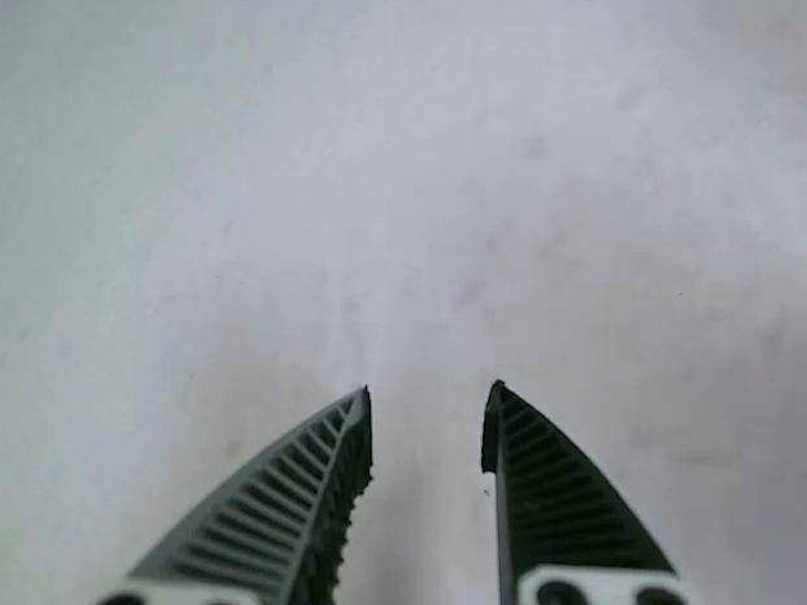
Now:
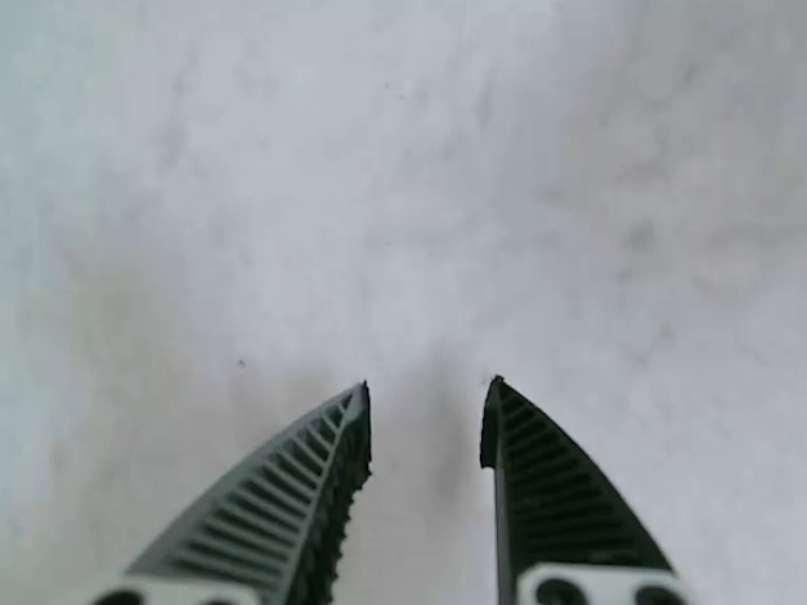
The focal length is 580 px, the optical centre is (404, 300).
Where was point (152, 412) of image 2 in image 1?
[387, 509]
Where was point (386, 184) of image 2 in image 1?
[659, 378]
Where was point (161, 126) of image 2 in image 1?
[462, 270]
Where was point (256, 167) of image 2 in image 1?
[537, 327]
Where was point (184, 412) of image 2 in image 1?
[416, 520]
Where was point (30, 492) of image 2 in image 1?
hidden
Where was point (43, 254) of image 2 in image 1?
[332, 341]
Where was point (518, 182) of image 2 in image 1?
[795, 415]
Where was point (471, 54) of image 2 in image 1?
[766, 290]
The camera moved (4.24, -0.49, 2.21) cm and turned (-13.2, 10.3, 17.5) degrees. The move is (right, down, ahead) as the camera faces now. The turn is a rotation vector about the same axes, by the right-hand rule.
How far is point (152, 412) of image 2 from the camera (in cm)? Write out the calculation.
In image 1: (387, 509)
Lens distortion: small
With the camera's turn undone = (387, 509) rotated by (13.2, -10.3, -17.5) degrees = (328, 382)
Disparity in x = 328 - 152 = 176 px
Pixels from centre = 328 - 404 = -76 px
Depth = (focal length * move right - pixels from centre * move ahead) / disparity = (580 * 4.24 - (-76) * 2.21) / 176 = (2459.2 - (-167.96)) / 176 = 2627.16 / 176 = 14.9 cm
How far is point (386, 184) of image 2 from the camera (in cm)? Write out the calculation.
In image 1: (659, 378)
Lens distortion: small
With the camera's turn undone = (659, 378) rotated by (13.2, -10.3, -17.5) degrees = (536, 184)
Disparity in x = 536 - 386 = 150 px
Pixels from centre = 536 - 404 = 132 px
Depth = (focal length * move right - pixels from centre * move ahead) / disparity = (580 * 4.24 - 132 * 2.21) / 150 = (2459.2 - 291.72) / 150 = 2167.48 / 150 = 14.4 cm
